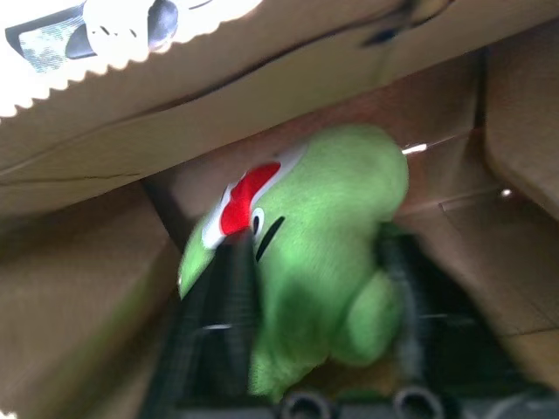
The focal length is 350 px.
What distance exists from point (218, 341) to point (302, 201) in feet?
0.15

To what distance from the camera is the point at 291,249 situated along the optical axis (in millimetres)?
88

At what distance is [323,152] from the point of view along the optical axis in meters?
0.11

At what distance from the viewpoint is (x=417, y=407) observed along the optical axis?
0.06m

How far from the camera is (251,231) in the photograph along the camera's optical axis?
10.0 centimetres

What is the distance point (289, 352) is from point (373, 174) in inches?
2.22

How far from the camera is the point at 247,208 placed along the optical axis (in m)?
0.11

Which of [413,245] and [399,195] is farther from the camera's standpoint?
[399,195]

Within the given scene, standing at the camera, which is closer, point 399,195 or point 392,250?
point 392,250

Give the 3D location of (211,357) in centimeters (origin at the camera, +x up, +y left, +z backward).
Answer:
(-2.8, 1.2, -6.5)

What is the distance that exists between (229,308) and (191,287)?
0.045 ft

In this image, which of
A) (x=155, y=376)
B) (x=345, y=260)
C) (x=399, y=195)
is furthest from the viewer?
(x=399, y=195)

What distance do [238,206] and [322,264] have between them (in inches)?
1.67

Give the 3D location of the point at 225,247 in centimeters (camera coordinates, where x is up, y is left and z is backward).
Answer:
(-1.0, 1.3, -9.1)

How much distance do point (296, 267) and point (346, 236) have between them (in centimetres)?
1.5

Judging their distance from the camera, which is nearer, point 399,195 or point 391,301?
point 391,301

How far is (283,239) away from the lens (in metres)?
0.09

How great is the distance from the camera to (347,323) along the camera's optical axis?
81 mm

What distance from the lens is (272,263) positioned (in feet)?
0.29

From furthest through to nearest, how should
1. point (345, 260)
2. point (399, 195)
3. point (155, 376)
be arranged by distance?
point (399, 195), point (345, 260), point (155, 376)

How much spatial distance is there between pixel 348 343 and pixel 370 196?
0.135 ft

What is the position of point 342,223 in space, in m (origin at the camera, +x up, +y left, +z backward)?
(-0.003, -0.018, -0.090)

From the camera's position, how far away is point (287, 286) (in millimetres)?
85
